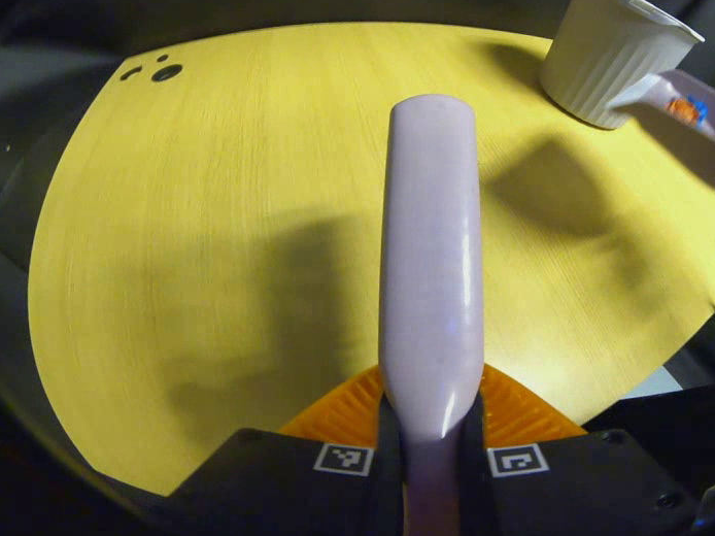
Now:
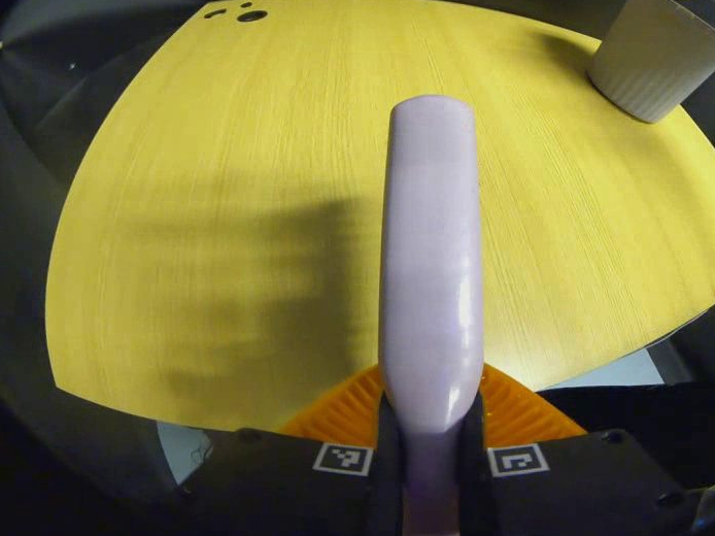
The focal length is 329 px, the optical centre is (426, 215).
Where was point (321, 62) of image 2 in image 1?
[244, 111]
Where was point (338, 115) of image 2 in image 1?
[263, 174]
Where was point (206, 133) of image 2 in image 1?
[138, 210]
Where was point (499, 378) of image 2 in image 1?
on the gripper
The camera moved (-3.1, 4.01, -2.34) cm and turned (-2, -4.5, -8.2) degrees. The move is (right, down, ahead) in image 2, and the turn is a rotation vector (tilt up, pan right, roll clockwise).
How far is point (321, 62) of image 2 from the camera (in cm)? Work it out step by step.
Same point in image 1: (244, 111)
Lens distortion: too large to triangulate
Depth by eye ≈ 34.7 cm
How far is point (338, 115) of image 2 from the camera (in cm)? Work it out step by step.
Same point in image 1: (263, 174)
Lens distortion: too large to triangulate
Depth by eye ≈ 30.2 cm
